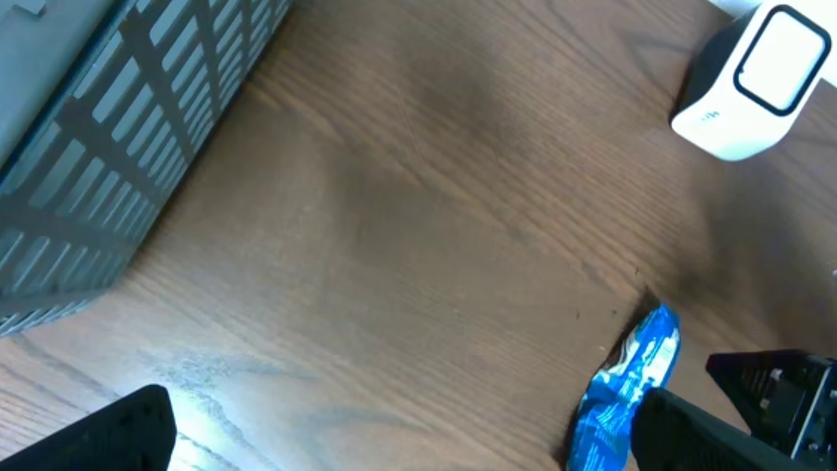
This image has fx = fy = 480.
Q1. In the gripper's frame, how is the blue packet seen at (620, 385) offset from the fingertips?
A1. 7.7 in to the right; 8.9 in down; 10.0 in forward

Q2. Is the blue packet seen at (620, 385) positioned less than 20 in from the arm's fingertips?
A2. yes

